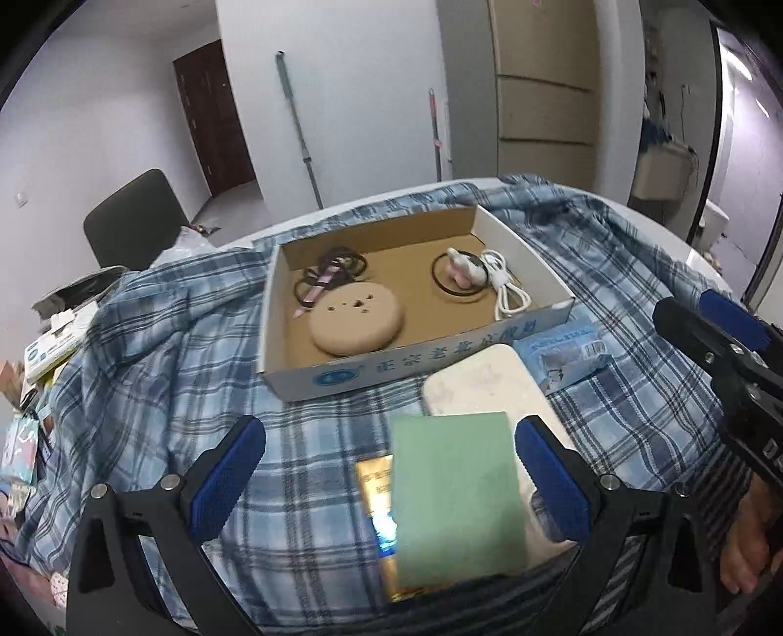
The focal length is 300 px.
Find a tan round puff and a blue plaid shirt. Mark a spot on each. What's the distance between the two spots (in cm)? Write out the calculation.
Tan round puff: at (356, 321), depth ≈ 24.4 cm
Blue plaid shirt: at (162, 372), depth ≈ 22.6 cm
Gap in the image plane ≈ 19.8 cm
Depth gap = 24.4 - 22.6 = 1.8 cm
Straight-line distance = √(gap in the image plane² + depth gap²) = √(19.8² + 1.8²) = 19.9 cm
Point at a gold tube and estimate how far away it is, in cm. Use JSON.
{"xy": [379, 494], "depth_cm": 14.5}
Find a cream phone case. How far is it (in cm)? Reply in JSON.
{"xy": [482, 387], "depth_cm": 18.9}
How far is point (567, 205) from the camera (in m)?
0.320
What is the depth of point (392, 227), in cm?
32.6
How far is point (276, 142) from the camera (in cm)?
107.3
